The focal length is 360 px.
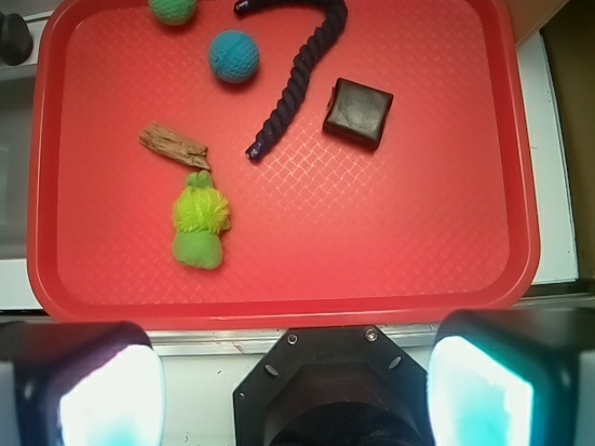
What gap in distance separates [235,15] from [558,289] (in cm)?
36.1

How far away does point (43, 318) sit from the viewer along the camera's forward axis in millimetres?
286

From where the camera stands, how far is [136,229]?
0.290 metres

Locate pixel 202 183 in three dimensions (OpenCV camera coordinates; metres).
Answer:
(-0.074, -0.031, 0.276)

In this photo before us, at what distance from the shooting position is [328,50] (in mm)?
300

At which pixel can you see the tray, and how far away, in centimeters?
[475, 274], 28.4 centimeters

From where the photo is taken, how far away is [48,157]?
0.289 meters

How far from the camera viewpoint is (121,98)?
0.985 feet

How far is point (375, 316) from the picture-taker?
0.270 metres

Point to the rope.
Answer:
(299, 65)

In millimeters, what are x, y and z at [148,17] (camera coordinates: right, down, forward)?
(-136, -187, 307)

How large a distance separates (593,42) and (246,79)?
0.271 m

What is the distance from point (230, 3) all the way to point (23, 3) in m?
0.207

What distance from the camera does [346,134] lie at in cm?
28.0

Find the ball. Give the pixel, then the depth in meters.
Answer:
(234, 56), 0.264 meters

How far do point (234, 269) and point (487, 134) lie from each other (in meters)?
0.236

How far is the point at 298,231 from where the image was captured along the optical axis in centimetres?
28.7
